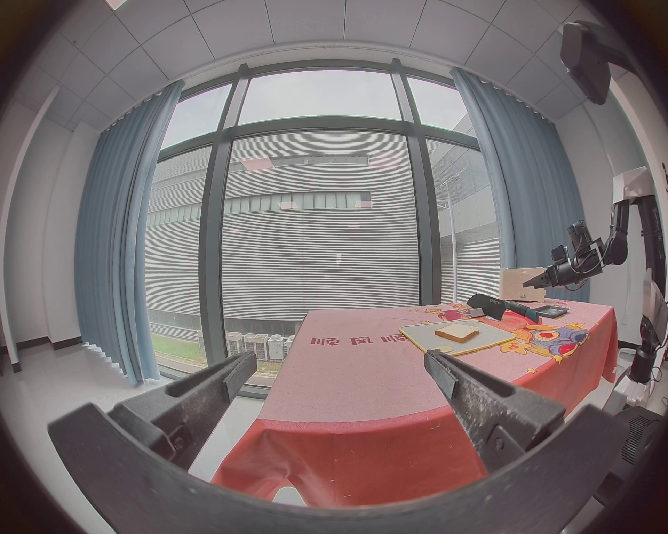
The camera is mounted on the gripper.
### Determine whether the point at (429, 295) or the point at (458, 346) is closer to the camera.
The point at (458, 346).

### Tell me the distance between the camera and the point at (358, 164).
Approximately 1211 mm.

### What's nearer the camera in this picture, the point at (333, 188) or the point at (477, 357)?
The point at (477, 357).

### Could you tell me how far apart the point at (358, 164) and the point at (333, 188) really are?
Approximately 271 mm.

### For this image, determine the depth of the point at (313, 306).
Approximately 1194 mm.

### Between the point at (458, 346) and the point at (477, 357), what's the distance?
Approximately 57 mm.

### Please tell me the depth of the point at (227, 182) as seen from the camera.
Approximately 1202 mm.

